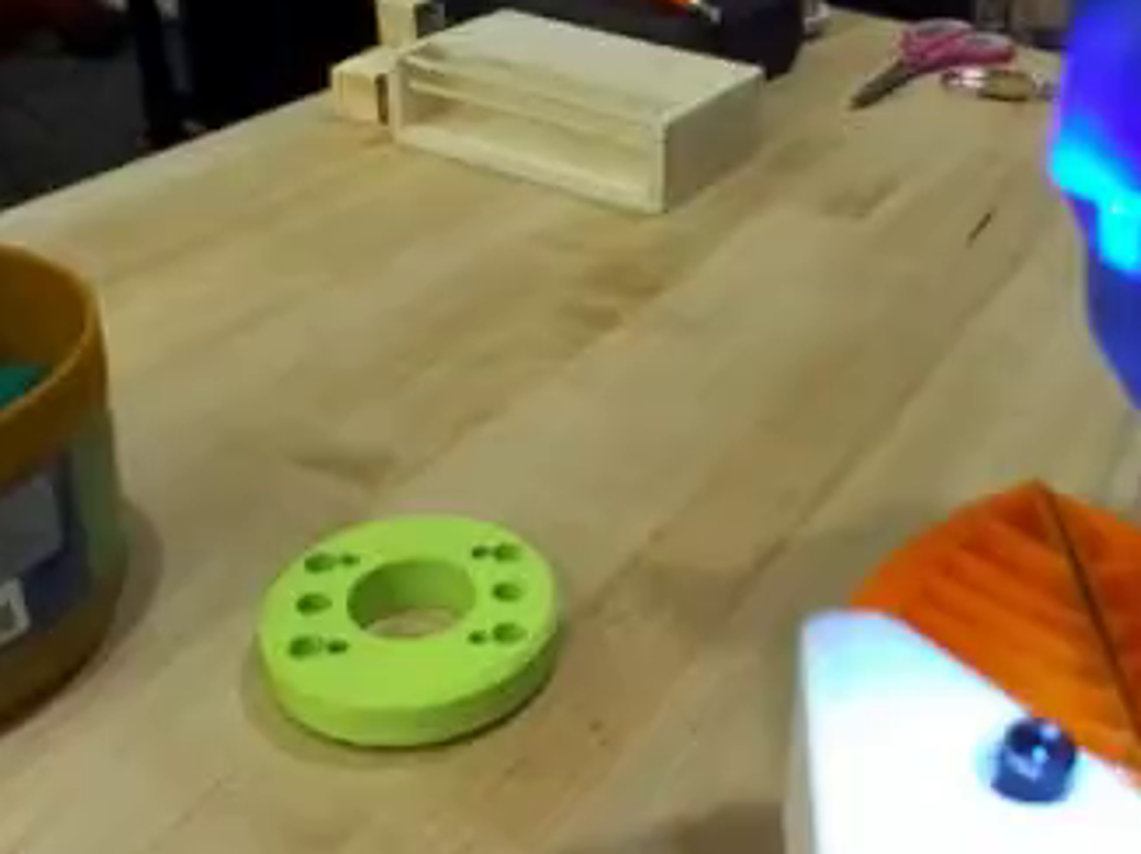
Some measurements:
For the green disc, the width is 8.5 cm.
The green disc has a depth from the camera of 39.4 cm.
